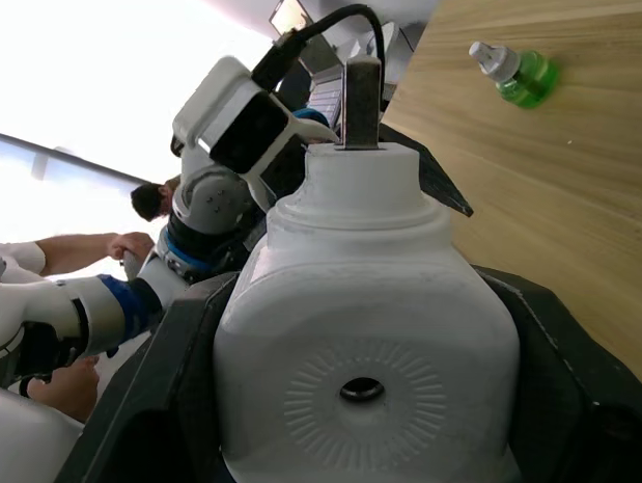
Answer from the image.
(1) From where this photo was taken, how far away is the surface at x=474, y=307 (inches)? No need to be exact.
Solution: 3 inches
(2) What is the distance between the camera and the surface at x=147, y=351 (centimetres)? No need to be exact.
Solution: 7 centimetres
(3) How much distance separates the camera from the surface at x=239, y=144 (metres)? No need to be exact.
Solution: 0.19 metres
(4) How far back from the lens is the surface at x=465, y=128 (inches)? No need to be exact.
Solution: 18 inches
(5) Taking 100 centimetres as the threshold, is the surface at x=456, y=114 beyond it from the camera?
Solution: no
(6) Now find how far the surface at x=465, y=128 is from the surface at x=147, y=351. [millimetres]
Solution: 459 millimetres
